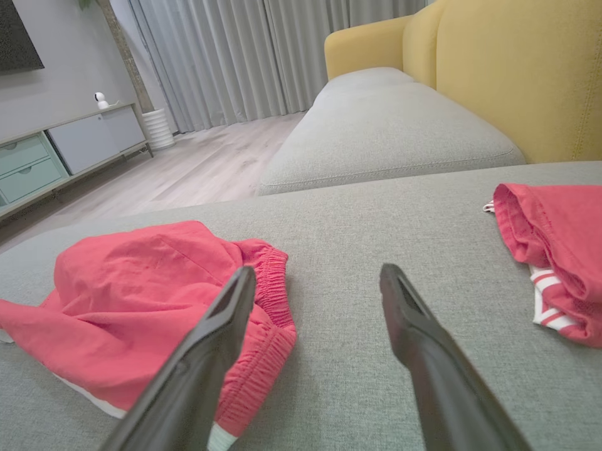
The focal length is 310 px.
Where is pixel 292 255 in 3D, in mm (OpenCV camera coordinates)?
(-8, 29, 295)

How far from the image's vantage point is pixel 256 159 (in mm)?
2176

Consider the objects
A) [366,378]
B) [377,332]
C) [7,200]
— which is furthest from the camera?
[7,200]

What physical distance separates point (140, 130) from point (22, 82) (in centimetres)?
84.7

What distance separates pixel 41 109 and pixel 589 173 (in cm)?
301.5

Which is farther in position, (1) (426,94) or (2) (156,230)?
(1) (426,94)

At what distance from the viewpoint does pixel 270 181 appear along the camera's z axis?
66.5cm

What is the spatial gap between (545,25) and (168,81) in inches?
155.18

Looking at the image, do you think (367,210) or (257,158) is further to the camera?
(257,158)

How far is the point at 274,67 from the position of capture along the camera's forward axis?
3.474 m

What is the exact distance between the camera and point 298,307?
23.4cm

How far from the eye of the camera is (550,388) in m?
0.150

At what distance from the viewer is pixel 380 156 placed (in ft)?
2.040

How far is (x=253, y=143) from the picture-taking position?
2628 millimetres

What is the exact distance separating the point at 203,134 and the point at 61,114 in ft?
4.424

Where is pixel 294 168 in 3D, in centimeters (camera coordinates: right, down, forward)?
(-1.4, -11.9, 66.8)

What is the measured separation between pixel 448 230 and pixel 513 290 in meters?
0.087

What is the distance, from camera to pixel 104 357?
19.2cm

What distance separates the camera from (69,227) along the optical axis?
577mm

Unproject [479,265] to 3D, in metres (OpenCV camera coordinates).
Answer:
(0.140, 0.031, 0.234)

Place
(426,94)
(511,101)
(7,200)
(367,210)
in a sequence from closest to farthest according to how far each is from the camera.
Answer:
(367,210), (511,101), (426,94), (7,200)

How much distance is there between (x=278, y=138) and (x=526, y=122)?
2.172 meters
